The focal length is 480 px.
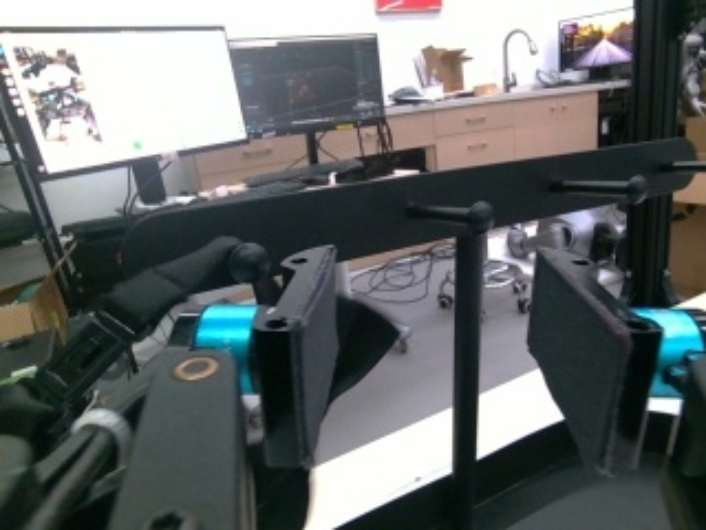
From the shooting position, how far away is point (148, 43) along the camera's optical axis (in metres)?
1.380

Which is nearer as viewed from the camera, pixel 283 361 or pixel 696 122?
pixel 283 361

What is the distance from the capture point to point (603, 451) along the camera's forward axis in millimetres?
78

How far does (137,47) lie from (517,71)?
2779 mm

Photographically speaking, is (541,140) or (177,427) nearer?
(177,427)

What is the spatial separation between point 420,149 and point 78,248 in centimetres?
179.6

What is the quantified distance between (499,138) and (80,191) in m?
2.358

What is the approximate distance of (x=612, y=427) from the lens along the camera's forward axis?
7.6 cm

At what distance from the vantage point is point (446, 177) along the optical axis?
16.6cm

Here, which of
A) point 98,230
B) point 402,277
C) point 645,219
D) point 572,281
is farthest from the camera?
point 402,277

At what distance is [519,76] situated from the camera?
3.370 m

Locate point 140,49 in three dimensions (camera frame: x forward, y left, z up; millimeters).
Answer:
(1367, 587, 596)

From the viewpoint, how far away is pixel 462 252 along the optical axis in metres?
0.196

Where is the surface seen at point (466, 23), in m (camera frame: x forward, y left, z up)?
(3.139, -0.761, 1.614)

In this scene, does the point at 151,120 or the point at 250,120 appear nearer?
the point at 151,120

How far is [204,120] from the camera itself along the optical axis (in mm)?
1510

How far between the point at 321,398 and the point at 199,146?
5.091 feet

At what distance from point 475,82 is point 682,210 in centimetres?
191.3

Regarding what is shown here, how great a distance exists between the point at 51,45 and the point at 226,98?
18.10 inches

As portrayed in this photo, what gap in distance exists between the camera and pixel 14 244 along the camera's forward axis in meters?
2.361

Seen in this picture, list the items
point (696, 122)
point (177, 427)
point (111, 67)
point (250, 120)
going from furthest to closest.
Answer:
point (696, 122), point (250, 120), point (111, 67), point (177, 427)

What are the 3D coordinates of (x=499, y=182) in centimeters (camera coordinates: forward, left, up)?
(17.5, -5.5, 3.1)

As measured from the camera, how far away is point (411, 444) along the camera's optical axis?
32.5 centimetres
